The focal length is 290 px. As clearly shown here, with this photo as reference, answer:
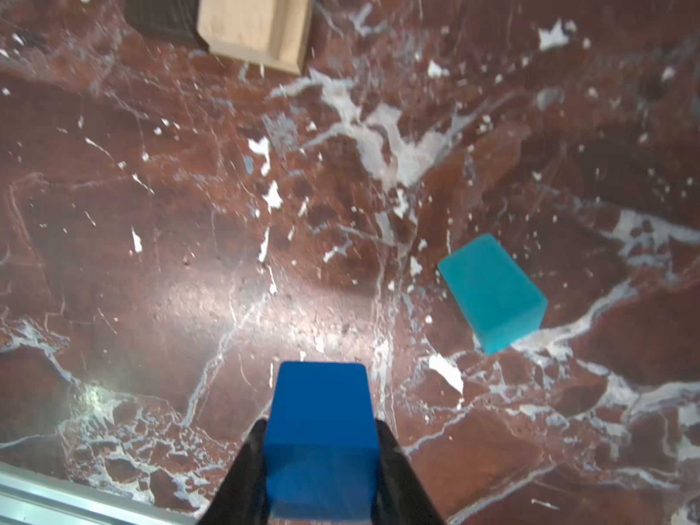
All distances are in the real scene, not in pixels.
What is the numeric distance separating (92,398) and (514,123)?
0.289 meters

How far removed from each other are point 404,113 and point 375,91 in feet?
0.055

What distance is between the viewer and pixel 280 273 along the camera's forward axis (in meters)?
0.162

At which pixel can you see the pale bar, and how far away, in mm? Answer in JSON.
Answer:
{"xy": [255, 34], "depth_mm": 111}

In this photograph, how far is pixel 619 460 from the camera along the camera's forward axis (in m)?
0.190

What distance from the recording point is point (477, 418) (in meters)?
0.183

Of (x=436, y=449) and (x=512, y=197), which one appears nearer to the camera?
(x=512, y=197)

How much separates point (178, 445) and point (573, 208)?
0.265 m

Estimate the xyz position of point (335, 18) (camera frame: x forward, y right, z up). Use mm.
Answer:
(137, -7, 105)

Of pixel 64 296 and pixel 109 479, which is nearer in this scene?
pixel 64 296

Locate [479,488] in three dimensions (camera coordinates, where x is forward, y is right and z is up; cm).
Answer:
(19.4, 7.9, -13.2)

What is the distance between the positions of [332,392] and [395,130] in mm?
116

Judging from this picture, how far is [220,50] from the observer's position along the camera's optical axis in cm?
12.5

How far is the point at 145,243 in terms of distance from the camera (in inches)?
6.16

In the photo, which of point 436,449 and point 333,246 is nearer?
point 333,246

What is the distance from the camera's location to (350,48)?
0.140 metres

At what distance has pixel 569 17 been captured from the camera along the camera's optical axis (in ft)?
0.461

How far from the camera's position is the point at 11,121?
0.461 ft
